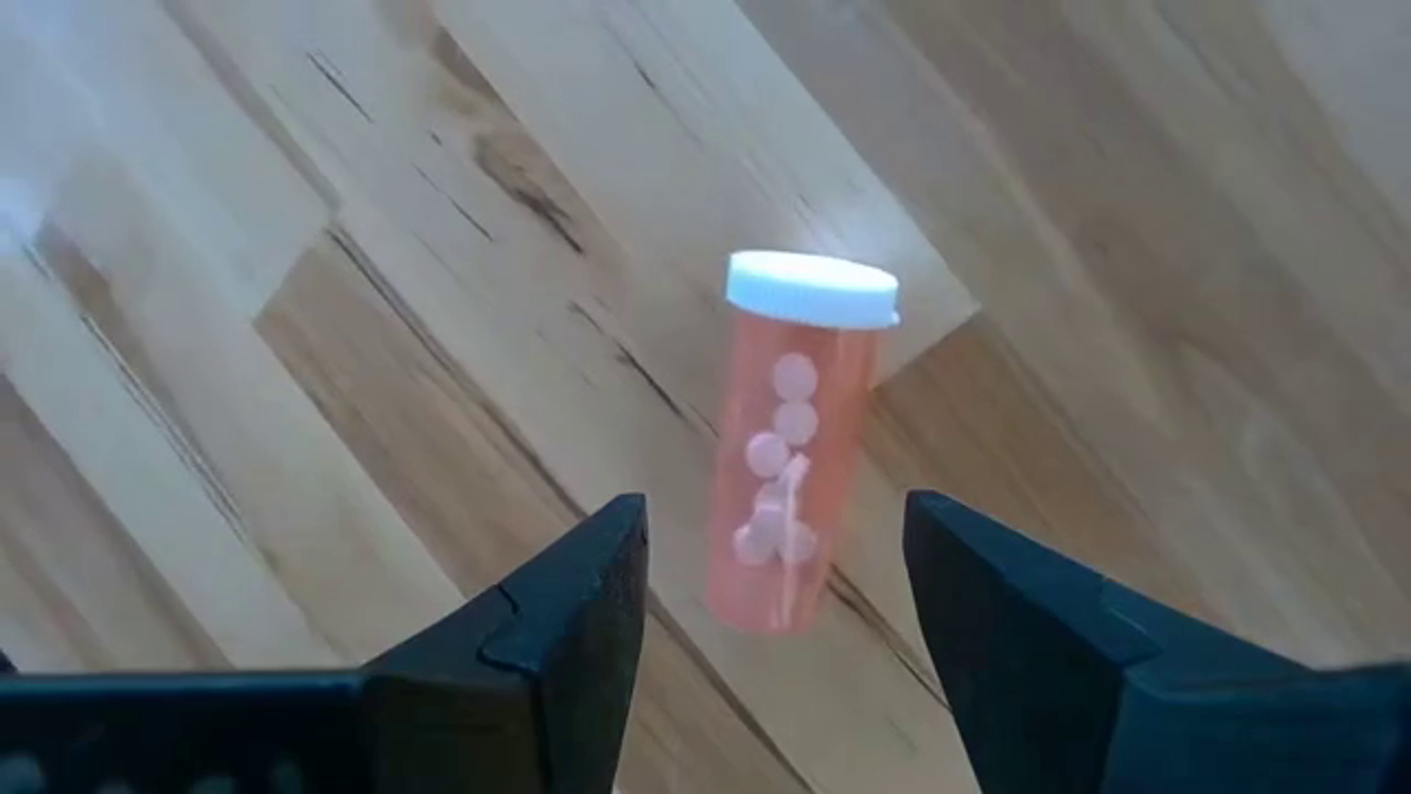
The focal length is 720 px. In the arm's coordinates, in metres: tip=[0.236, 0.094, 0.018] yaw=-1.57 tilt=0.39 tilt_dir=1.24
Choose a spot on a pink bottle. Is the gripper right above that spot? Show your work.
Pink bottle: at (816, 301)
Going straight down, the gripper lands at: (814, 483)
Offset right in the image ≈ 0.003 m
Offset up in the image ≈ 0.033 m
Image right, in the arm's axes = (cos(yaw), sin(yaw)) = (cos(-1.57), sin(-1.57)) = (0.001, -1.000)
Image up, in the arm's axes = (-sin(yaw), cos(yaw)) = (1.000, 0.001)
Move = offset right × image right + offset up × image up = 0.003 × (0.001, -1.000) + 0.033 × (1.000, 0.001) = (0.033, -0.003) m
Target = tip + move = (0.236, 0.094) + (0.033, -0.003) = (0.269, 0.091) m
Length of the move = √(0.033² + (-0.003)²) = 0.033 m
Lined up (within 0.02 m)? 0.033 ≥ 0.02, so no
